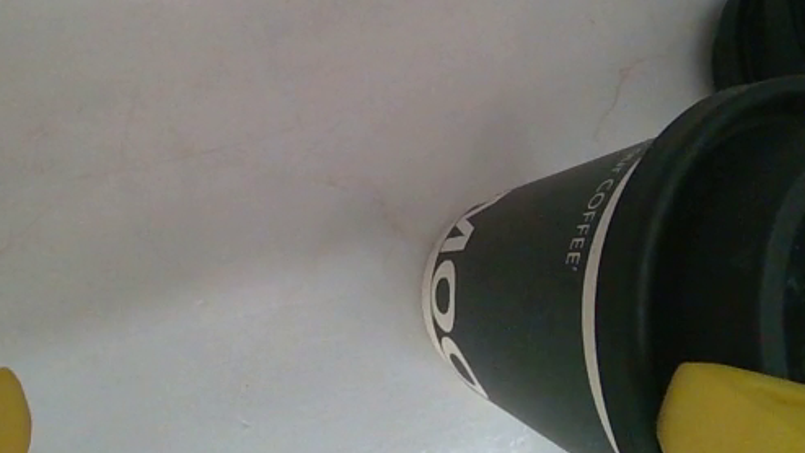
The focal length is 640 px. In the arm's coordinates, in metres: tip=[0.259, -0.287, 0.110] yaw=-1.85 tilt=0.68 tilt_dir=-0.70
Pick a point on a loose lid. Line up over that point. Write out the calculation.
Loose lid: pixel (791, 17)
Spot straight below the gripper: (240, 337)
Offset right in the image ≈ 0.171 m
Offset up in the image ≈ 0.098 m
Image right, in the arm's axes = (cos(yaw), sin(yaw)) = (cos(-1.85), sin(-1.85)) = (-0.276, -0.961)
Image up, in the arm's axes = (-sin(yaw), cos(yaw)) = (0.961, -0.276)
Move = offset right × image right + offset up × image up = 0.171 × (-0.276, -0.961) + 0.098 × (0.961, -0.276) = (0.047, -0.191) m
New position = tip + move = (0.259, -0.287) + (0.047, -0.191) = (0.306, -0.478) m
Distance to move = √(0.047² + (-0.191)²) = 0.197 m
Lined up to begin with (within 0.02 m)? 0.197 ≥ 0.02, so no
